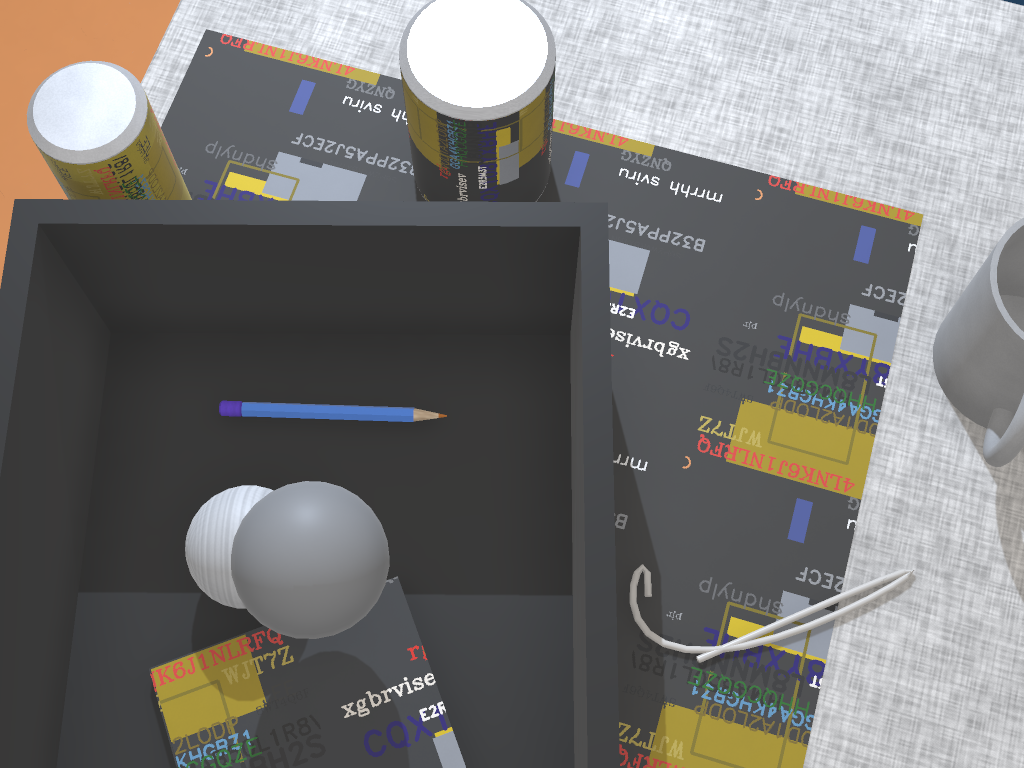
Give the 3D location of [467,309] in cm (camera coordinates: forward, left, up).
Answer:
(68.3, 2.2, 3.7)

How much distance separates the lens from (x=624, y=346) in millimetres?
712

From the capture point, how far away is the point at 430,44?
649 millimetres

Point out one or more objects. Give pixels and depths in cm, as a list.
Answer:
- ball [310,560]: 55.8 cm

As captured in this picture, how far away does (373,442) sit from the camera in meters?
0.690

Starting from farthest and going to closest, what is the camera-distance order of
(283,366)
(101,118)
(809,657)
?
(283,366), (809,657), (101,118)

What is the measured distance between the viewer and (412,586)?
66.3 cm

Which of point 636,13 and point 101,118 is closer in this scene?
point 101,118

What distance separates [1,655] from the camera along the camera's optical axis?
1.847 feet

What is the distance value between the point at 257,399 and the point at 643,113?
0.263 m

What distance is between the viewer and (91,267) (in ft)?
2.108

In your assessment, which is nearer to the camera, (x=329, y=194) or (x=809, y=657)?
(x=809, y=657)

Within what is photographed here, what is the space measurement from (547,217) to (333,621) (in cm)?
19.5

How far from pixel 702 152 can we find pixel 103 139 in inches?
12.62

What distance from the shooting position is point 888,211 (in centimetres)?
74.1

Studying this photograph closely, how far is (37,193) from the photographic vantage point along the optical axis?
4.926 ft

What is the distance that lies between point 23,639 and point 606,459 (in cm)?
25.9

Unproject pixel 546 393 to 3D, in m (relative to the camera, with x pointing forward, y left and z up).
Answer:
(0.699, -0.017, -0.005)
